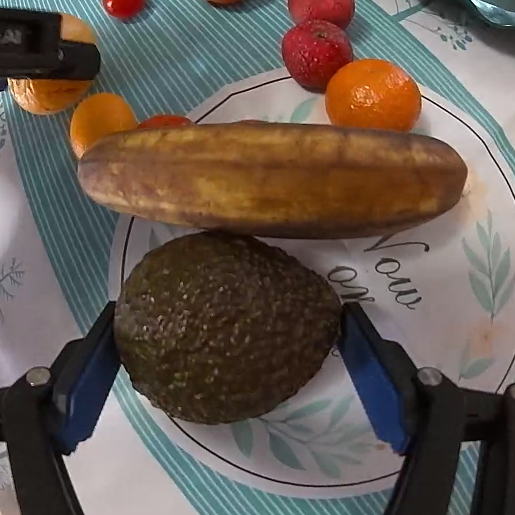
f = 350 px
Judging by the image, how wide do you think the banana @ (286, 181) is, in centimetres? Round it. Somewhere near 3 centimetres.
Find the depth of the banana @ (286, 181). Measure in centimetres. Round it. That's 8 centimetres.
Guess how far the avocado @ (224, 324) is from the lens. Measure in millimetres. The depth is 84 millimetres.
